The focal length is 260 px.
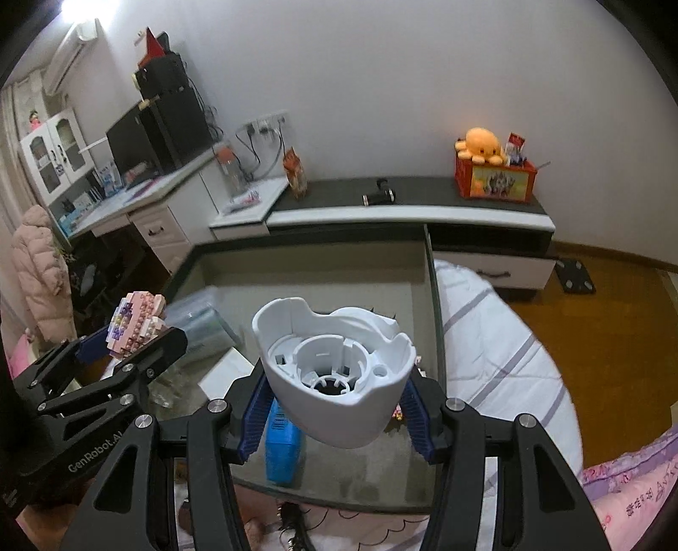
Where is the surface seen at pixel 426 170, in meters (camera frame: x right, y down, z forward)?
(0.428, -0.558, 1.063)

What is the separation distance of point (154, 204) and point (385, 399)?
1.142 metres

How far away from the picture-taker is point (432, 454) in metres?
0.061

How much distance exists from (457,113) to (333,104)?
1.759 ft

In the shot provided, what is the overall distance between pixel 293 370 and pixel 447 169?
123.7 centimetres

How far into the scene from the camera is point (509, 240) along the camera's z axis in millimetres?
821

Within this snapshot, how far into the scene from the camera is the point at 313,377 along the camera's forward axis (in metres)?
0.093

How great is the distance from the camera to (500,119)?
77.0 centimetres

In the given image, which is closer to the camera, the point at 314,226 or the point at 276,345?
the point at 276,345

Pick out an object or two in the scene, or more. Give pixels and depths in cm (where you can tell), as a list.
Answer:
- white plastic shell (339, 372): 9.7 cm
- clear plastic box (203, 326)
- blue box (282, 445): 16.0 cm

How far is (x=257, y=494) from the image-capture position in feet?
0.495

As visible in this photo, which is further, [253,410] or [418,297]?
[418,297]

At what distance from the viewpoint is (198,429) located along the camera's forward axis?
6.1 centimetres

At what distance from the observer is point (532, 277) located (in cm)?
88.3

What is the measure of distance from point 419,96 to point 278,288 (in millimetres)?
1043

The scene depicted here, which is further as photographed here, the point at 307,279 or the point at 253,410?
the point at 307,279

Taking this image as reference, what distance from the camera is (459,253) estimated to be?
35.69 inches

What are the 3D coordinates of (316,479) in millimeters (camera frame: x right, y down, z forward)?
(-13, 136, 154)
